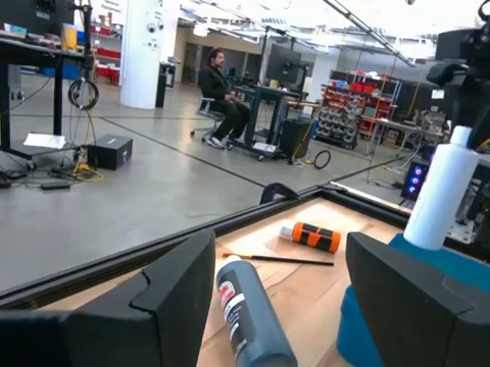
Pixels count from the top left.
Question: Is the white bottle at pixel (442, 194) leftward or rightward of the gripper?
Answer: right

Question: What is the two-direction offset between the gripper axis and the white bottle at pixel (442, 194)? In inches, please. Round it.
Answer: right 9; down 4

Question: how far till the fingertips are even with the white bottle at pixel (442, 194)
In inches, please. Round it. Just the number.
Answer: 12

